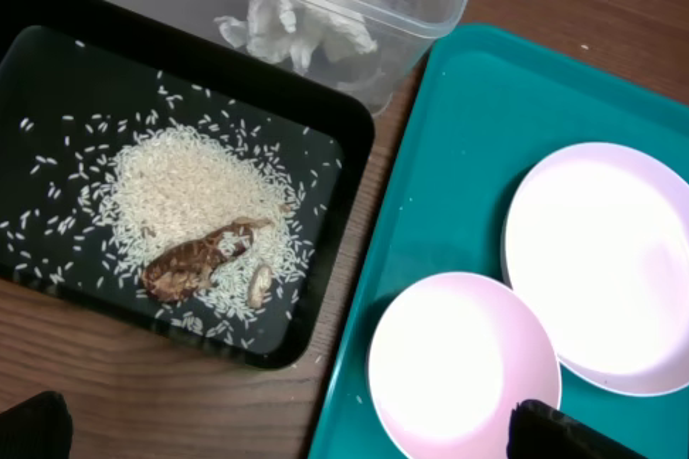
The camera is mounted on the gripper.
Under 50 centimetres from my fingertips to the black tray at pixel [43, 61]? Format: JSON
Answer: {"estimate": true}
